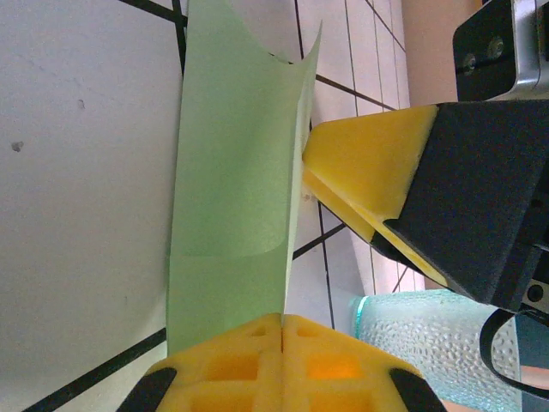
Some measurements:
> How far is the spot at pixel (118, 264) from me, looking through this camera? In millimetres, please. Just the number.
91
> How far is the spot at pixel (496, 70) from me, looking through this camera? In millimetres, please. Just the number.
148
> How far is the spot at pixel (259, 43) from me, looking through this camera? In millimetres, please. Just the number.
157
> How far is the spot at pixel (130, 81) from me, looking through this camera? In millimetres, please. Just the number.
97
